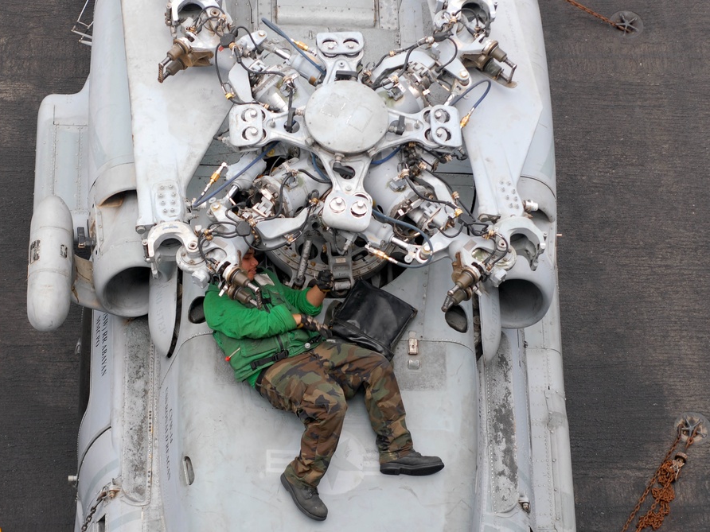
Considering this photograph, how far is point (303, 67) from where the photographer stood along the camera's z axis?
8.41 meters

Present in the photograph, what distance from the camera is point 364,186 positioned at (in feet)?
26.8

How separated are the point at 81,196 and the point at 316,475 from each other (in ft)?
11.4

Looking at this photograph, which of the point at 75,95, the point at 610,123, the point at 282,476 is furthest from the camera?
the point at 610,123

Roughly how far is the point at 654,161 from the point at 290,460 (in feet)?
20.0

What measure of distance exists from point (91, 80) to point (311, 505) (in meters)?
3.91

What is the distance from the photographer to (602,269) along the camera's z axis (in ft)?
39.1

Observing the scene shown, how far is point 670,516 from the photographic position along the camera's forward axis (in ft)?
36.2

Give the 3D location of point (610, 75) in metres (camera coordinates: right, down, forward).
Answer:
(2.72, -2.03, 12.82)

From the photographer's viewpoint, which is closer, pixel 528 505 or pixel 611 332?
pixel 528 505

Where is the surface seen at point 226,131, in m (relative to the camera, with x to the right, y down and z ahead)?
(-0.94, -0.98, 8.79)

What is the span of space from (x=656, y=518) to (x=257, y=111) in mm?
5584

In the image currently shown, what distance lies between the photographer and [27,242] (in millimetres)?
11420

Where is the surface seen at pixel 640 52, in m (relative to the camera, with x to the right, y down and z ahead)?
(3.07, -2.31, 12.97)

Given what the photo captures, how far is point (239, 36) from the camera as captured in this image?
382 inches

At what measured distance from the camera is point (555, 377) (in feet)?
32.8

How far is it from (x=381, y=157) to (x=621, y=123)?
5.18 metres

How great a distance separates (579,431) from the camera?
36.8 ft

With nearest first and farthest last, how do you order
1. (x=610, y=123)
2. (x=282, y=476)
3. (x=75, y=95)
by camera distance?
(x=282, y=476), (x=75, y=95), (x=610, y=123)

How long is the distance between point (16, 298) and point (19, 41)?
2911mm

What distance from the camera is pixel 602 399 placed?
37.3ft

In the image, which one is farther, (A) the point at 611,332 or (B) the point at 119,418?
(A) the point at 611,332

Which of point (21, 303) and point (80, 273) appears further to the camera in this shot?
point (21, 303)
